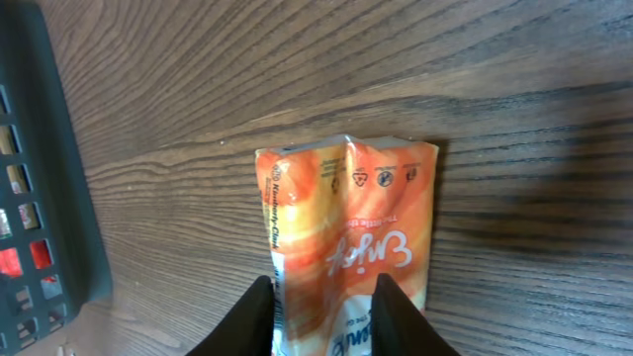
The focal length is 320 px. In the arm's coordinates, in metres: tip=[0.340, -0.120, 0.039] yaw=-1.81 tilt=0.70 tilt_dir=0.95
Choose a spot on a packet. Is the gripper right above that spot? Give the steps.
Packet: at (346, 186)
Going straight down, the gripper lands at: (314, 292)
Offset right in the picture ≈ 0.005 m
Offset up in the picture ≈ 0.032 m
Picture right, in the arm's axes = (cos(yaw), sin(yaw)) = (cos(-1.81), sin(-1.81)) = (-0.237, -0.972)
Picture up, in the arm's axes = (-sin(yaw), cos(yaw)) = (0.972, -0.237)
Move = offset right × picture right + offset up × picture up = 0.005 × (-0.237, -0.972) + 0.032 × (0.972, -0.237) = (0.030, -0.012) m
New position = tip + move = (0.340, -0.120) + (0.030, -0.012) = (0.370, -0.132) m
Distance to move = √(0.030² + (-0.012)²) = 0.032 m
Lined up (within 0.02 m)? 0.032 ≥ 0.02, so no
